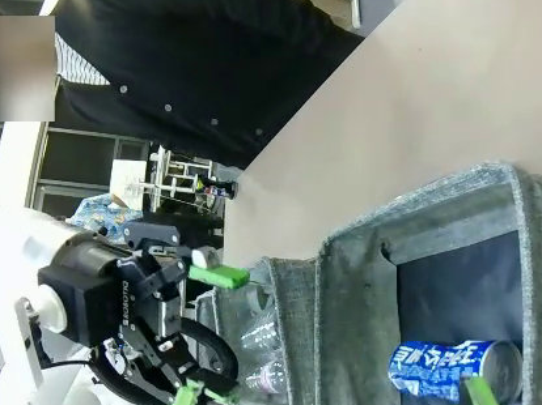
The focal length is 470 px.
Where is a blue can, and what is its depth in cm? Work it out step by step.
Location: (426, 370)
Opposite edges: (454, 346), (454, 400)
Size in pixels = 400 - 346 = 54 px
Actual size ≈ 4.4 cm
Depth = focal length × actual size / size in pixels = 470 × 4.4 / 54 = 38.3 cm
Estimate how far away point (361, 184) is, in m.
0.625
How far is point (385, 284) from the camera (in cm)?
53.1
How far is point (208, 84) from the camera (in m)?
0.905
